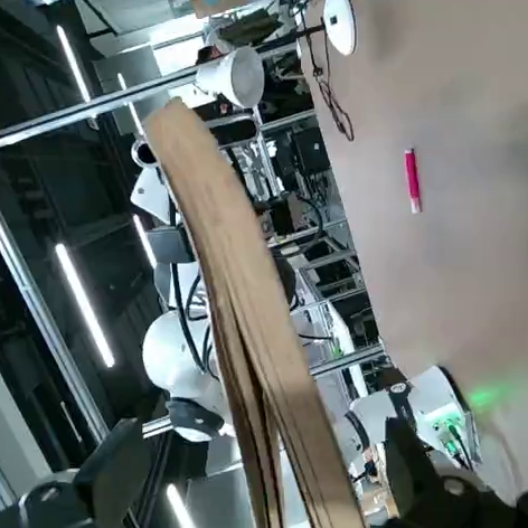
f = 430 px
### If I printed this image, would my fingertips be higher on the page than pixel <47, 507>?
yep

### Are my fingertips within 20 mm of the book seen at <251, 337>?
nope

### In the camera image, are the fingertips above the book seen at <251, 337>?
nope

